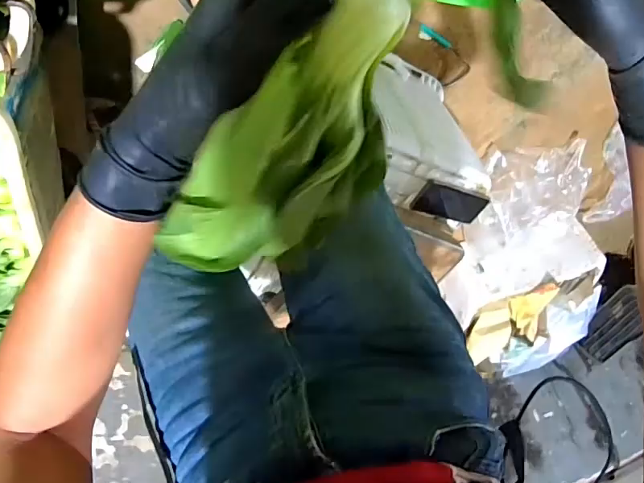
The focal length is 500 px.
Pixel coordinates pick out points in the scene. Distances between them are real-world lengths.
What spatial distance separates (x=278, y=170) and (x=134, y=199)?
0.072 metres

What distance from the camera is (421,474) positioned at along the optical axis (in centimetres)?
35.4

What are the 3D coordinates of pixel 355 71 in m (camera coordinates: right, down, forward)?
(0.014, -0.068, 0.190)

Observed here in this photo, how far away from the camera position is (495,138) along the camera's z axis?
134.4 centimetres

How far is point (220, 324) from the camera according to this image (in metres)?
0.509

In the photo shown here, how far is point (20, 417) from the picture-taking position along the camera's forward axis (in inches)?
9.37

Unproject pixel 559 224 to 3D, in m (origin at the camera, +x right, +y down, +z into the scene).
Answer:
(0.804, -0.043, 1.540)

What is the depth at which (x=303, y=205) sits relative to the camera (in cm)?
23.9

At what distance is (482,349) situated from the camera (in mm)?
1654

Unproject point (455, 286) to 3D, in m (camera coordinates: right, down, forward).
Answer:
(0.446, 0.155, 1.617)

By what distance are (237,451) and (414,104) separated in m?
0.765

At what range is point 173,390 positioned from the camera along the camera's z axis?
491mm

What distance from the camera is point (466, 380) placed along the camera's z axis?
457 millimetres

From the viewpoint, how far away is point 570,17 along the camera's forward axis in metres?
0.218
